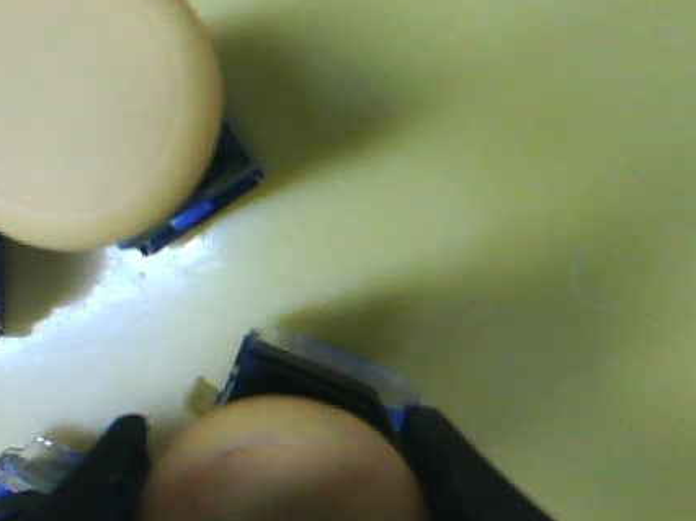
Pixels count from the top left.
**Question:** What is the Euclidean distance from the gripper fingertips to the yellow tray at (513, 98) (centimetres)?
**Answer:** 10.1 cm

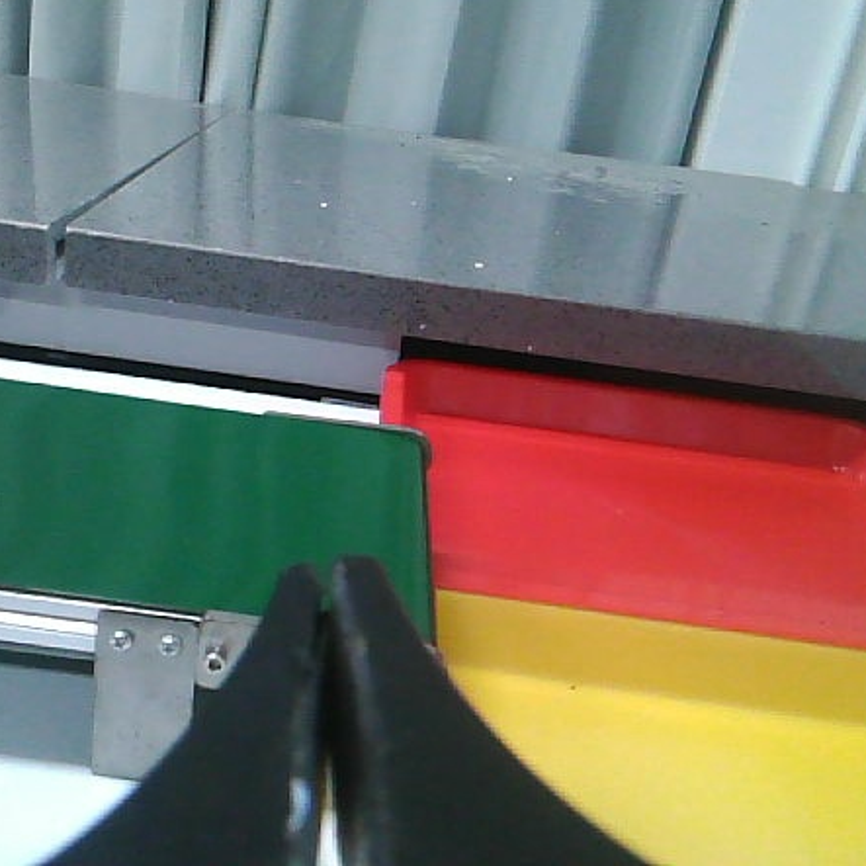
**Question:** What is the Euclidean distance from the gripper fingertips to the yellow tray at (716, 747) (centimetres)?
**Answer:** 32.0 cm

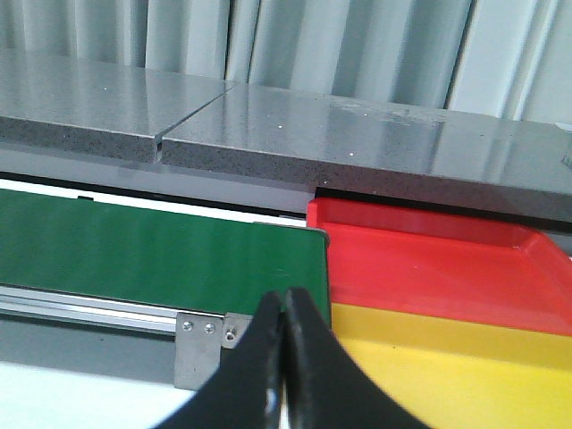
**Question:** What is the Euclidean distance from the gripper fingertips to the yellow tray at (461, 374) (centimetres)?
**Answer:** 32.1 cm

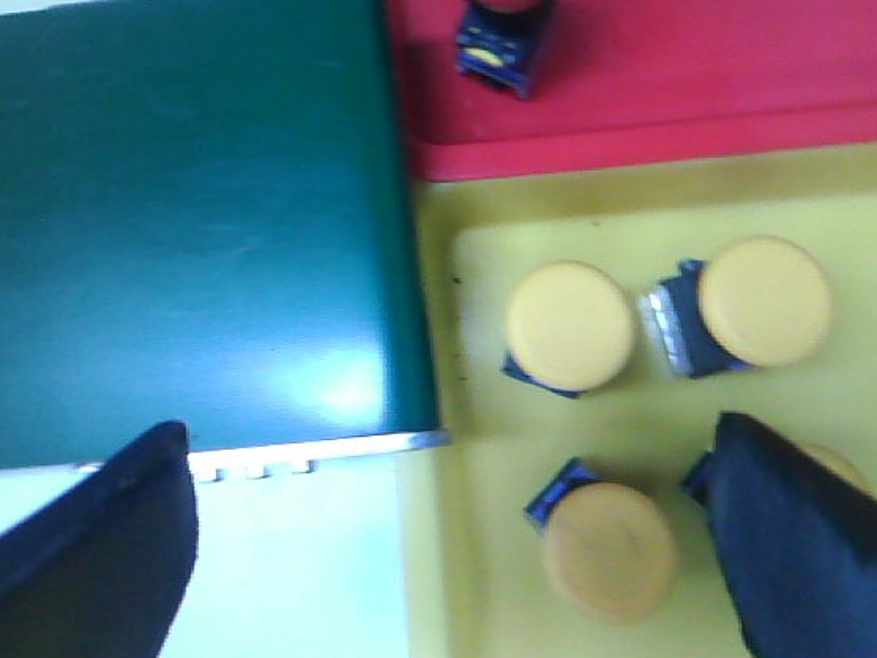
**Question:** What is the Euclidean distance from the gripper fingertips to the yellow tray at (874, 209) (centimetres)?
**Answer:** 25.8 cm

